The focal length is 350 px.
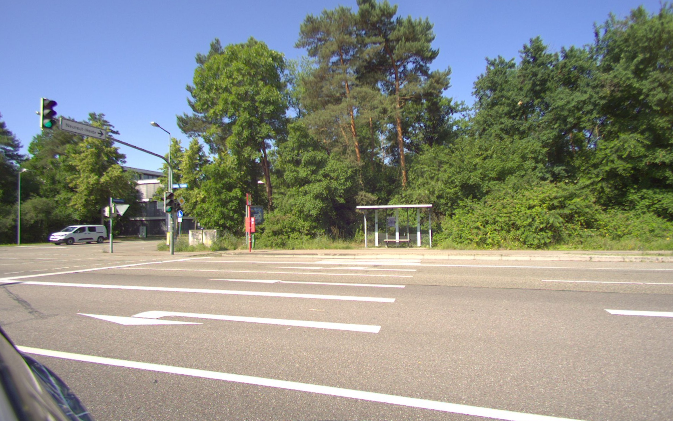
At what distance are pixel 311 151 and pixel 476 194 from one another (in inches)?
440

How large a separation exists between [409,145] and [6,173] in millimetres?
48554

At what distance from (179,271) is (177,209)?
9.67 m

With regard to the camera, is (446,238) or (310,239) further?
(310,239)

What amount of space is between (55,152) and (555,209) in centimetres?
5947

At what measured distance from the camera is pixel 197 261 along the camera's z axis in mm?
15423

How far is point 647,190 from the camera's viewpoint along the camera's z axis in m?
21.3

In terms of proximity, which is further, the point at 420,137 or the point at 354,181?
the point at 420,137

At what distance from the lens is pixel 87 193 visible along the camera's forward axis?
123ft

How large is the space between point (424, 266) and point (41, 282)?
10773mm

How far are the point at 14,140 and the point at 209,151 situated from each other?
27081 millimetres

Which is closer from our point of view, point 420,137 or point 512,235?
point 512,235

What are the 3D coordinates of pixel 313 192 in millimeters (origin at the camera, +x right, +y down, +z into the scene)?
(-1071, -972, 21311)

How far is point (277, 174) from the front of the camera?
129ft

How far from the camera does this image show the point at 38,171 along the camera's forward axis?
54.8m

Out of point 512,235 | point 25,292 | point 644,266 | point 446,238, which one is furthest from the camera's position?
point 446,238

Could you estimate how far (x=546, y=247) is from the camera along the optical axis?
1717 centimetres

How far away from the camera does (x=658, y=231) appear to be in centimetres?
1721

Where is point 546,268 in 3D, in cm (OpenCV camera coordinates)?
(651, 174, 1059)

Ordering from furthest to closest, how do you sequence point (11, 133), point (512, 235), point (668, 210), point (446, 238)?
point (11, 133) → point (668, 210) → point (446, 238) → point (512, 235)

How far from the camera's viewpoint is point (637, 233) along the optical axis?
16879 mm

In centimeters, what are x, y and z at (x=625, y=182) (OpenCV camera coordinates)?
(1991, -173, 2367)

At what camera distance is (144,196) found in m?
62.1
